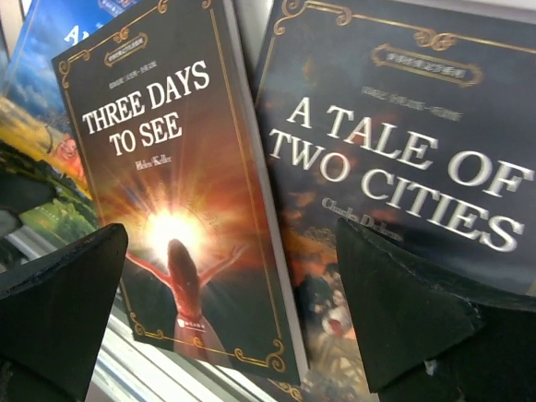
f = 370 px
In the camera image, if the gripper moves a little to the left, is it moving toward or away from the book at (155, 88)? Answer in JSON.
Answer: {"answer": "toward"}
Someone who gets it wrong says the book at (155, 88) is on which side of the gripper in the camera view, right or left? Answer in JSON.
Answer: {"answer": "right"}
